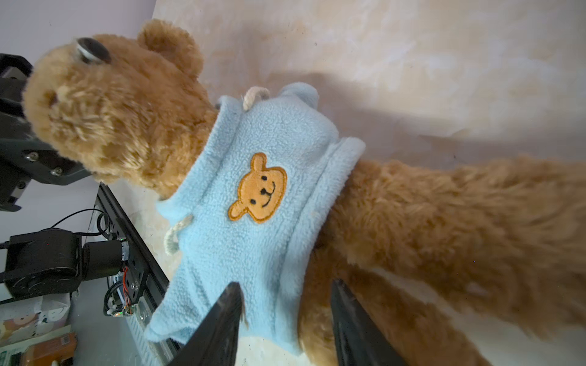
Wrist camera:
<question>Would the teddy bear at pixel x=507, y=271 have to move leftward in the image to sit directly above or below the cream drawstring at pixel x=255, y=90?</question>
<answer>Yes.</answer>
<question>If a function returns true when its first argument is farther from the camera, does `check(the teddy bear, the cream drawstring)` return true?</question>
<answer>No.</answer>
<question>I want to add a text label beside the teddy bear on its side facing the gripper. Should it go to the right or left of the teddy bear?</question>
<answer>Left.</answer>
